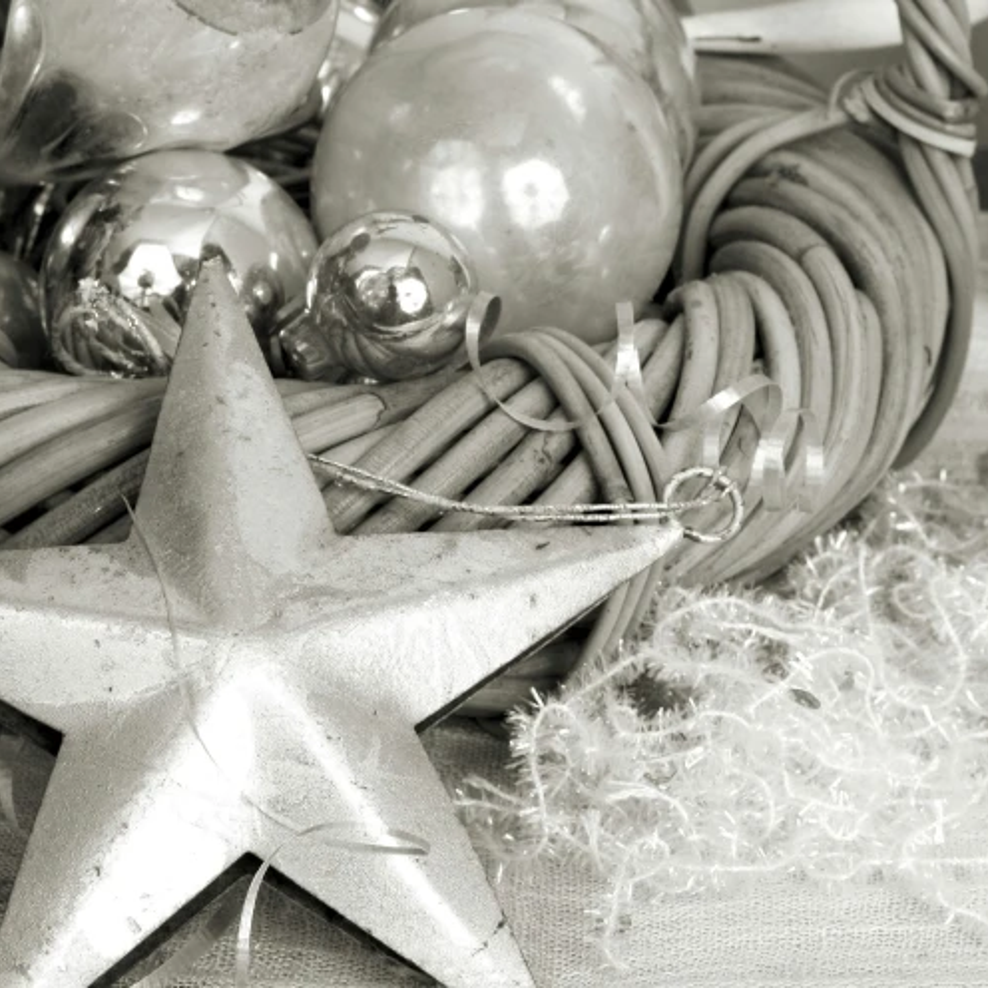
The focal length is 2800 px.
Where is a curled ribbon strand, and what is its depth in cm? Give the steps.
Pixel: (702, 419)
Edge pixels: (467, 335), (825, 467)
Span in the image = √((825 - 467)² + (467 - 335)²) = 382 px
Physical span ≈ 7.3 cm
Distance = focal length × physical span / span in the image = 2800 × 7.3 / 382 = 53.5 cm
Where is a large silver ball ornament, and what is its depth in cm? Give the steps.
Pixel: (164, 255)
Edge pixels: (44, 313), (289, 198)
Span in the image = √((289 - 44)² + (313 - 198)²) = 271 px
Physical span ≈ 5.4 cm
Distance = focal length × physical span / span in the image = 2800 × 5.4 / 271 = 55.8 cm
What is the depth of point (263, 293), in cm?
56.7
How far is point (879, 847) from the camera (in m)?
0.514
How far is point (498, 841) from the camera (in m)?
0.525
